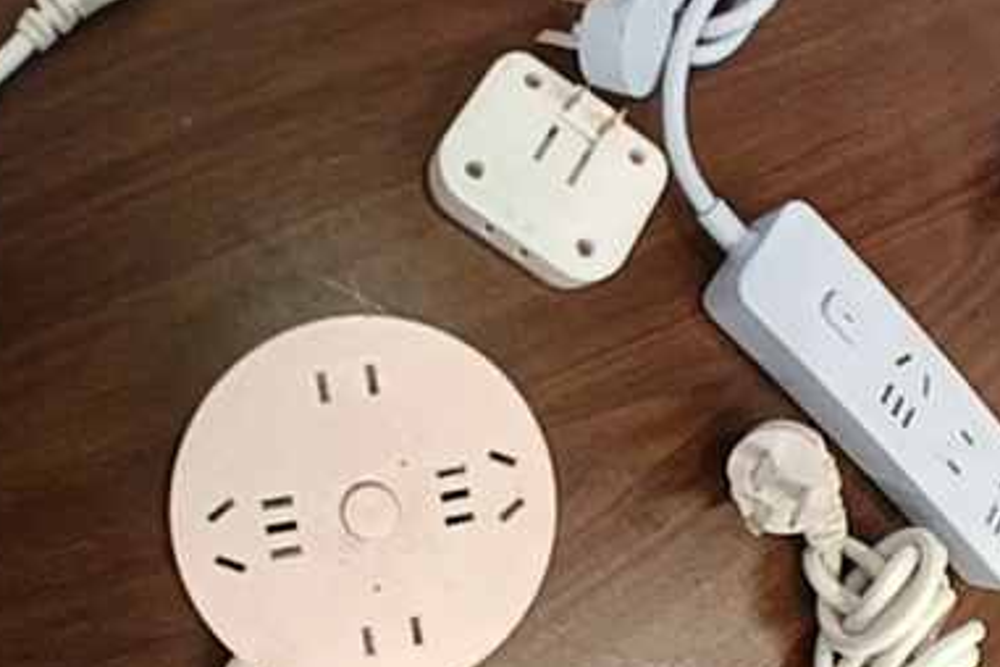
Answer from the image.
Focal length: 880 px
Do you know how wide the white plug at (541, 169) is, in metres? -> 0.065 metres.
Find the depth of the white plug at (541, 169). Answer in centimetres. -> 25.8 centimetres.
